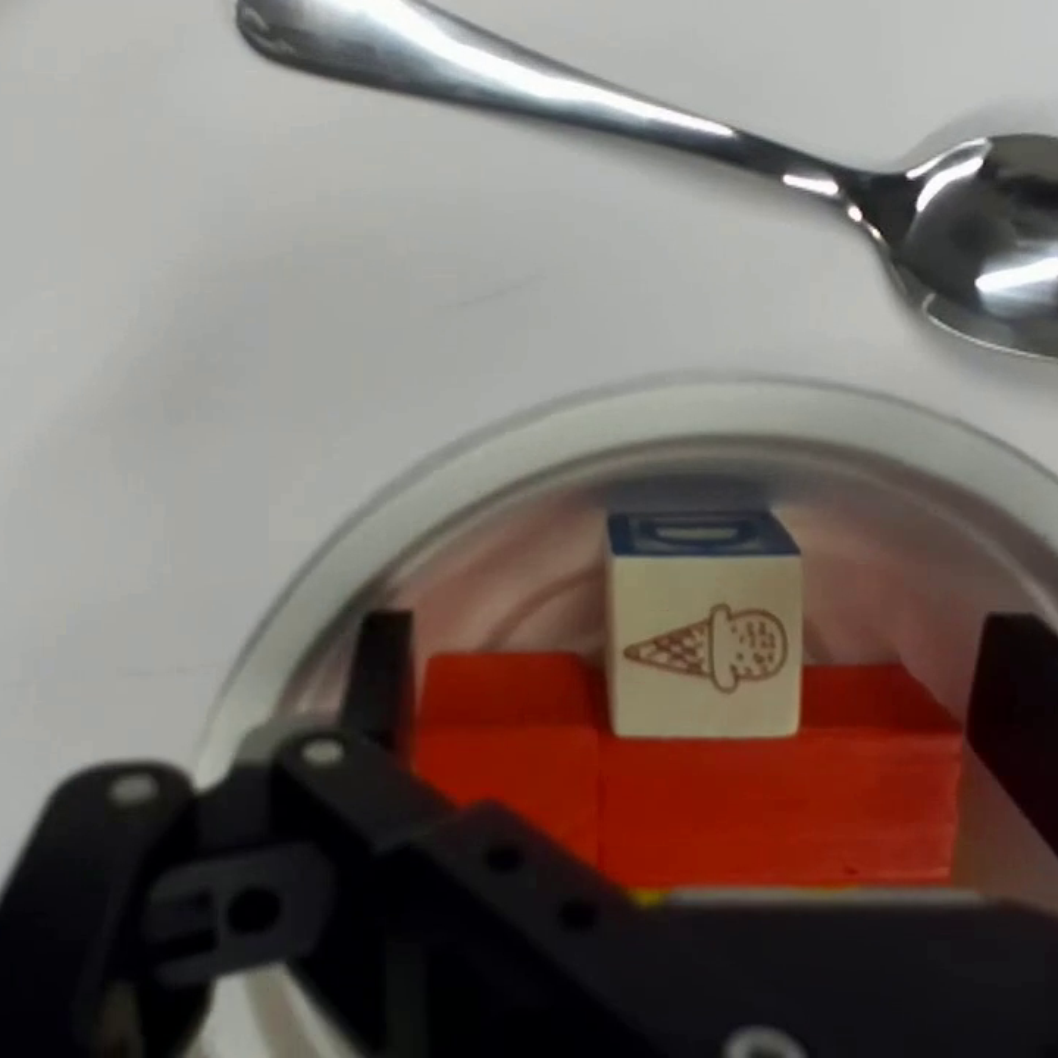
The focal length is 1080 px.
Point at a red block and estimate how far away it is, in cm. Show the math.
Pixel: (823, 805)
Opposite edges: (601, 780), (958, 773)
Apparent span = √((958 − 601)² + (780 − 773)²) = 357 px
True span ≈ 5.7 cm
Depth = focal length × true span ÷ apparent span = 1080 × 5.7 ÷ 357 = 17.2 cm
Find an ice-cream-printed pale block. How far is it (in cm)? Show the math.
Pixel: (706, 567)
Opposite edges: (704, 513), (704, 736)
Apparent span = 736 − 513 = 223 px
True span ≈ 3.7 cm
Depth = focal length × true span ÷ apparent span = 1080 × 3.7 ÷ 223 = 17.9 cm
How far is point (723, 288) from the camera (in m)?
0.197
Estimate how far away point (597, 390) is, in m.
0.200
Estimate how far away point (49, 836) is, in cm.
10.2
